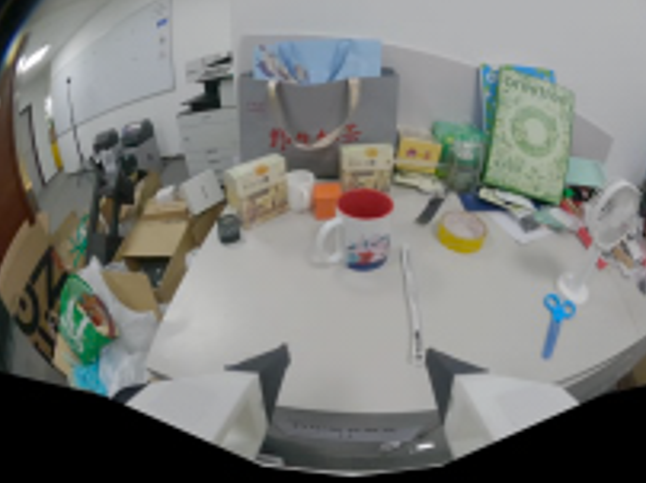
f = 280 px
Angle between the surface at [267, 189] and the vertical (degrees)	0
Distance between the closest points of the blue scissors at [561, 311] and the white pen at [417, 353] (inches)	6.7
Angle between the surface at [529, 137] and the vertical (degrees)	23
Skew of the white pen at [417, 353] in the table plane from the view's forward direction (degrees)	9
